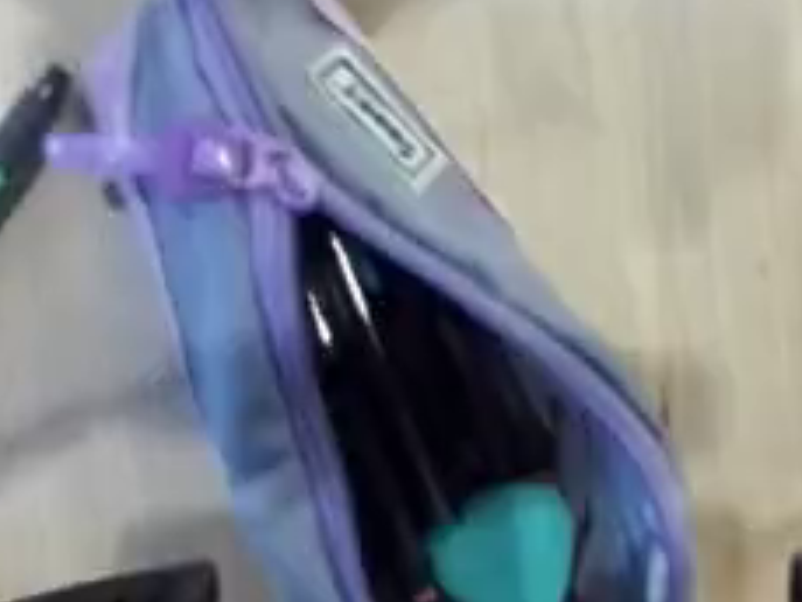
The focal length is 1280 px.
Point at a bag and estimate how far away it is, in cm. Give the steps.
Location: (257, 131)
Edge pixels: (224, 460), (512, 238)
Span in pixels = sqrt((512 - 224)^2 + (460 - 238)^2) = 364 px
True span: about 8.7 cm
Distance = focal length * true span / span in pixels = 1280 * 8.7 / 364 = 30.6 cm
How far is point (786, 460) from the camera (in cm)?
40.4
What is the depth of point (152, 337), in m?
0.37
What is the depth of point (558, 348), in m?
0.29
